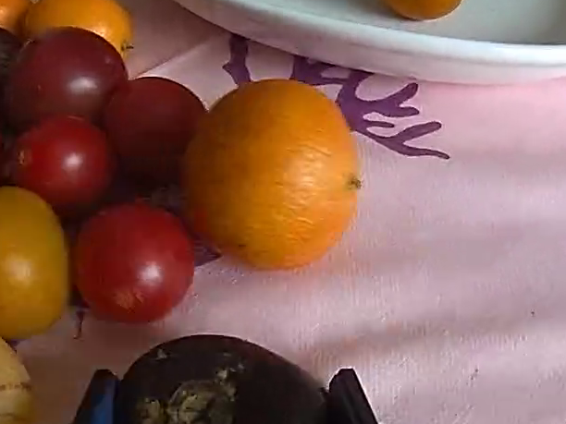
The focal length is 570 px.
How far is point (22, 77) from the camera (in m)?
0.16
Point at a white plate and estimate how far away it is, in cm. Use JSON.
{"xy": [555, 1], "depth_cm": 22.3}
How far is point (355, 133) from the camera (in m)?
0.18
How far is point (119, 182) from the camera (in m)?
0.16
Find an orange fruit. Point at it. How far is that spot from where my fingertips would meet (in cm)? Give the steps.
Where the fingertips would meet: pixel (232, 397), depth ~ 12.9 cm
Orange fruit: pixel (272, 180), depth ~ 12.2 cm
Forward = object depth - fingertip depth = 12.2 - 12.9 = -0.7 cm
Right of the fingertips ~ 0.8 cm
Down from the fingertips ~ -4.9 cm
Straight-line distance = sqrt(forward**2 + right**2 + down**2) = sqrt((-0.7)**2 + 0.8**2 + (-4.9)**2) = 5.0 cm
